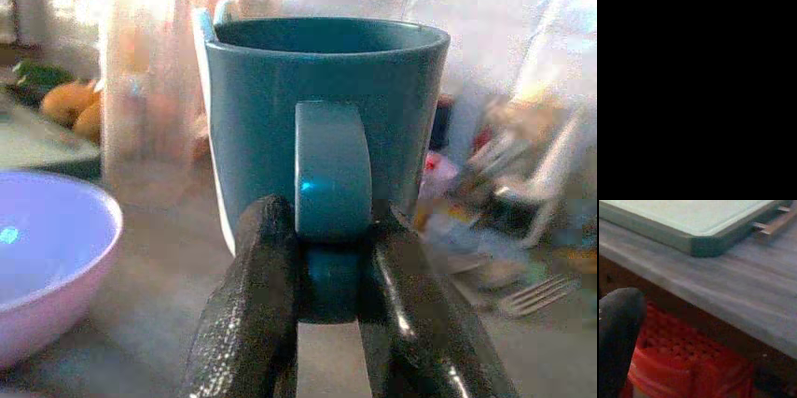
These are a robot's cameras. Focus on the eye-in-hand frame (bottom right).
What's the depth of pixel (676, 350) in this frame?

around 496 millimeters

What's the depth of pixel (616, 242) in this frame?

around 296 millimeters

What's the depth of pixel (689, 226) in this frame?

around 284 millimeters

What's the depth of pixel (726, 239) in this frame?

around 275 millimeters

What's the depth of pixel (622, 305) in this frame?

around 81 millimeters

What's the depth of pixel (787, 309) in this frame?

around 217 millimeters

